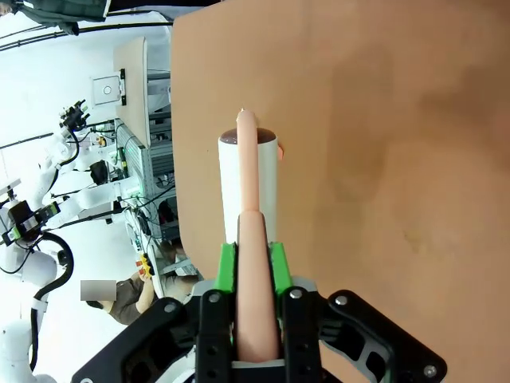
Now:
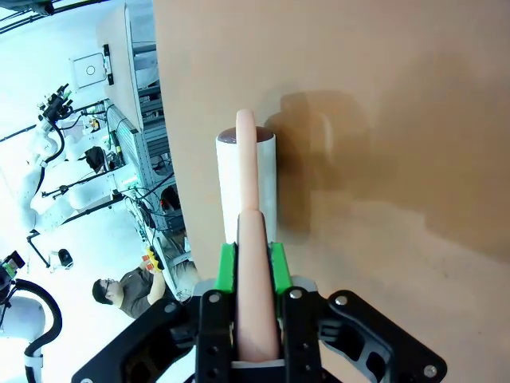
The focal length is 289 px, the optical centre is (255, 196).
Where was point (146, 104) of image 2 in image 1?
[152, 126]
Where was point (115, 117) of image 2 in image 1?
[124, 135]
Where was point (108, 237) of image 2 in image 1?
[104, 249]
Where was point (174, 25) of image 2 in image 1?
[182, 68]
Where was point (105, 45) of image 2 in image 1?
[122, 70]
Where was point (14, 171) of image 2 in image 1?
[24, 173]
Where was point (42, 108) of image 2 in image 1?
[63, 117]
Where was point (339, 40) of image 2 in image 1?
[247, 82]
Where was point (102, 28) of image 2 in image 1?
[120, 53]
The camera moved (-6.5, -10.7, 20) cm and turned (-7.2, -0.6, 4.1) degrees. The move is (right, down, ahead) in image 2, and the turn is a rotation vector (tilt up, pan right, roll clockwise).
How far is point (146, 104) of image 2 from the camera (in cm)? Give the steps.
In image 1: (152, 126)
Lens distortion: too large to triangulate
Depth by eye ≈ 153.0 cm
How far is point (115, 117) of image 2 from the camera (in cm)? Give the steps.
In image 1: (124, 135)
Lens distortion: too large to triangulate
Depth by eye ≈ 166.6 cm
